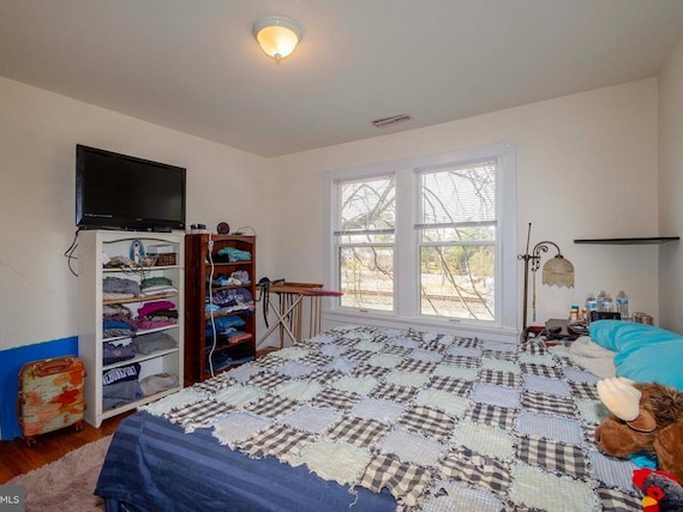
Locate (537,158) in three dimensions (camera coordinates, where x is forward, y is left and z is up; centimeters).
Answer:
(287, -163, 81)

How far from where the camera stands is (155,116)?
296 cm

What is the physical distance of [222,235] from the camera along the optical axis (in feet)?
10.9

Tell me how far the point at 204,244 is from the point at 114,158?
1011 mm

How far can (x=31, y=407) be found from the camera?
2.16 metres

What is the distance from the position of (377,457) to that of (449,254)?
2.58 meters

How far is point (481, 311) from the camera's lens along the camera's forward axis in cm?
320

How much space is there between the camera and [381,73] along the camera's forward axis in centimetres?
231

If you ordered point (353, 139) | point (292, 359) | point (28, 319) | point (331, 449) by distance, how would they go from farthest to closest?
point (353, 139), point (28, 319), point (292, 359), point (331, 449)

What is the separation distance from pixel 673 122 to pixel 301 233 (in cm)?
328

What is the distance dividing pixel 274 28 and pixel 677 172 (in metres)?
2.53

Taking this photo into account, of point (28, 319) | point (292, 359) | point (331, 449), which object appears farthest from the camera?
point (28, 319)

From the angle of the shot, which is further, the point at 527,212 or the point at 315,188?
the point at 315,188

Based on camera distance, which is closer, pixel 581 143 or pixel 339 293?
pixel 581 143

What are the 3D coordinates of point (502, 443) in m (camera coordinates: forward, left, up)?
(1.11, -0.52, -0.61)

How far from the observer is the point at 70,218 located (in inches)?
101

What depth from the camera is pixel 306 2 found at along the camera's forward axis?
5.34ft

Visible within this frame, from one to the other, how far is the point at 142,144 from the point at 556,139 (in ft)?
11.9

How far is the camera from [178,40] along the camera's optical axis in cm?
188

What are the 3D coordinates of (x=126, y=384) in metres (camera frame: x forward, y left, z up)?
(2.69, 1.80, -1.07)

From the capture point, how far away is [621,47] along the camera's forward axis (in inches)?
82.9

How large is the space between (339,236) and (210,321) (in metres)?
1.70

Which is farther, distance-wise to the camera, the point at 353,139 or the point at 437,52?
the point at 353,139
